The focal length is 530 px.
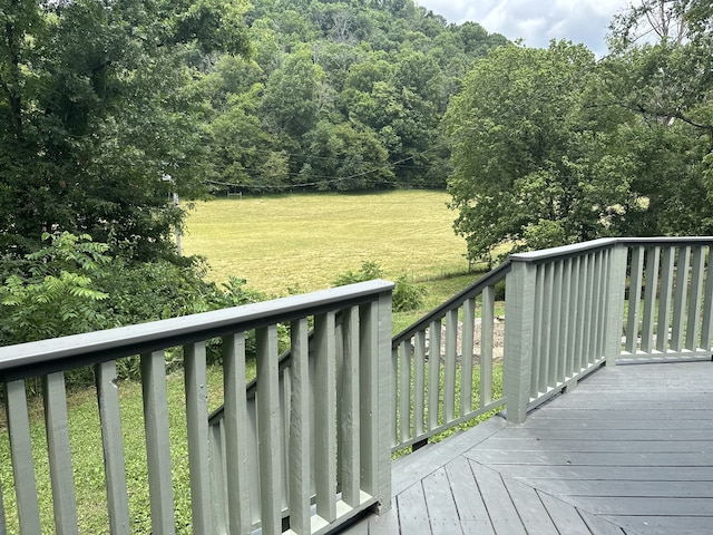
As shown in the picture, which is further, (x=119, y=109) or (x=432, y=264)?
(x=432, y=264)

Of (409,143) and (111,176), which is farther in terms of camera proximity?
(409,143)

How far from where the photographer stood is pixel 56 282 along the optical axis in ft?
18.7

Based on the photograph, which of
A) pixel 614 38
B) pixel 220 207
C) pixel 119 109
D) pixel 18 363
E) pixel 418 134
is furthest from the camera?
pixel 418 134

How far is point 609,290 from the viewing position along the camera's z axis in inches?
132

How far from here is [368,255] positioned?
27.1 m

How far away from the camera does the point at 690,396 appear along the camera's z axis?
3090 millimetres

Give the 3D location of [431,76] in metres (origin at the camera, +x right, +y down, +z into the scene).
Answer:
(7.91, -20.10, 55.78)

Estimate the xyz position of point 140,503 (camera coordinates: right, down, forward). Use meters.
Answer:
(-1.36, 1.49, 3.36)

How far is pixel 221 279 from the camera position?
22.1 meters

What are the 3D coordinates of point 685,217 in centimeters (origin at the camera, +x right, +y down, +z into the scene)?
(804, -121, 1295)

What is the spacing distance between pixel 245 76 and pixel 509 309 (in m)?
58.0

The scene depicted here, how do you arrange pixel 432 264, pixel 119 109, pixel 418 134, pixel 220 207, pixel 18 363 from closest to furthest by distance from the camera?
1. pixel 18 363
2. pixel 119 109
3. pixel 432 264
4. pixel 220 207
5. pixel 418 134

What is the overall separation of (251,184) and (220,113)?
7.06 m

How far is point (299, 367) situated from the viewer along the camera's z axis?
155 centimetres

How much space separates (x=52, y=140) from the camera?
788 cm

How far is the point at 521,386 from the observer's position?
268 cm

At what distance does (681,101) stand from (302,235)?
1004 inches

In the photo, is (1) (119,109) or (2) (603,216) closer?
(1) (119,109)

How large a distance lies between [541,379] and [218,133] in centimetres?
4680

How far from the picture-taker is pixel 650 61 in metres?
12.3

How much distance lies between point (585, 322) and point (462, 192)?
1568cm

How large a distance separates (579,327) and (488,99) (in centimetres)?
1499
